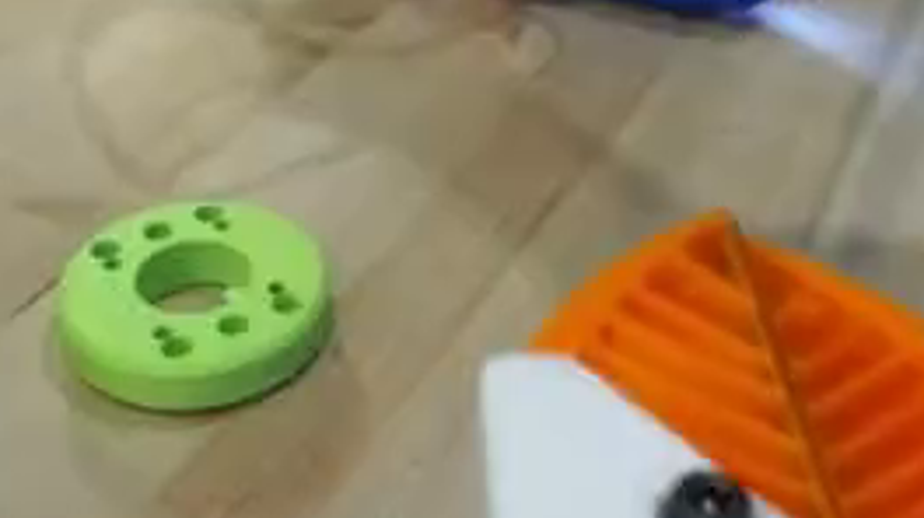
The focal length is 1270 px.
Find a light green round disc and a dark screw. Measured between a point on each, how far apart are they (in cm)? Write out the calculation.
Light green round disc: at (215, 250), depth ~ 43.5 cm
Dark screw: at (705, 505), depth ~ 11.2 cm
Gap in the image plane ~ 9.6 cm
Depth gap = 43.5 - 11.2 = 32.3 cm
Straight-line distance = sqrt(gap in the image plane**2 + depth gap**2) = sqrt(9.6**2 + 32.3**2) = 33.7 cm
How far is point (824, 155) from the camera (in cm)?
51.8
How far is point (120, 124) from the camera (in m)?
0.534
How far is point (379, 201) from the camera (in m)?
0.491
